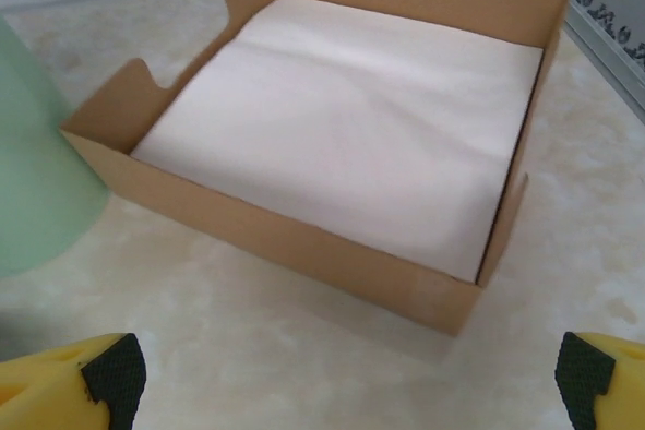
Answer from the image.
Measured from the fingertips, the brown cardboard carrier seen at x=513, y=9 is 10 inches away.
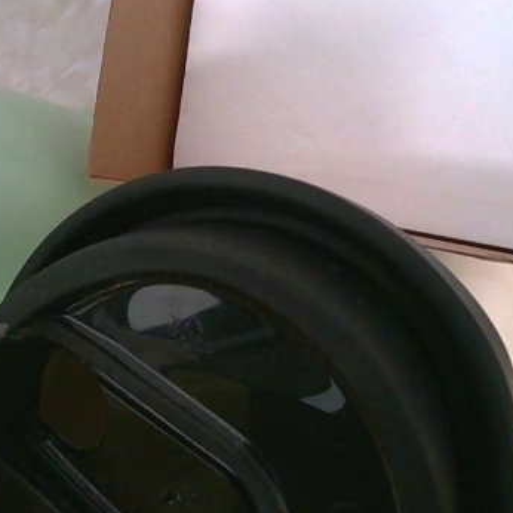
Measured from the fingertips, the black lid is 1 inch away.
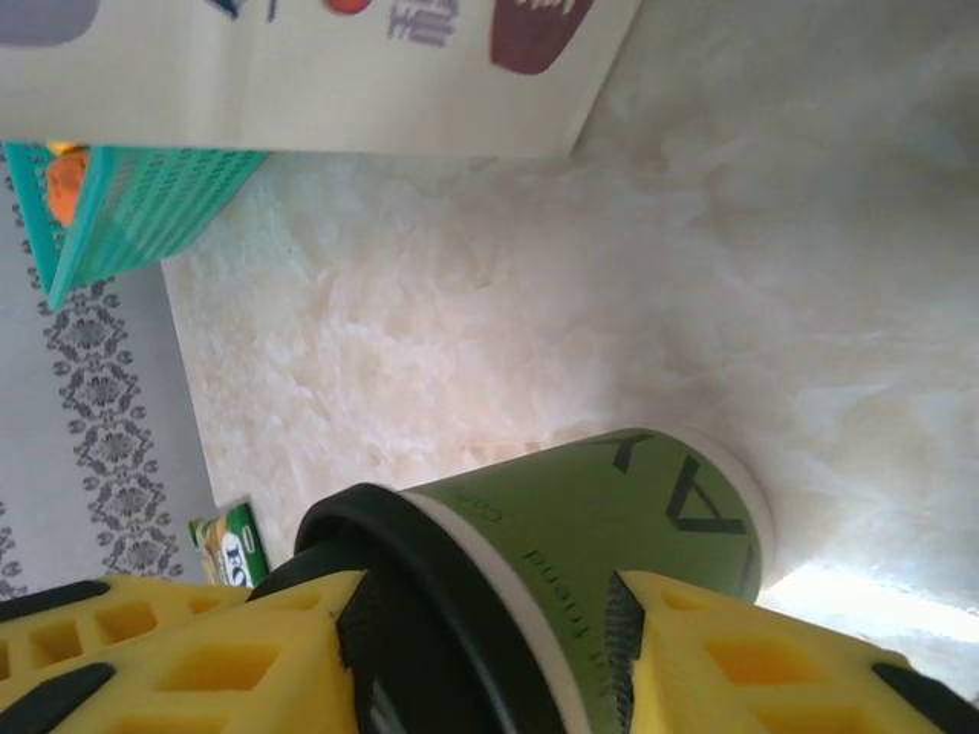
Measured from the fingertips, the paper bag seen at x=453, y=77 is 5 inches away.
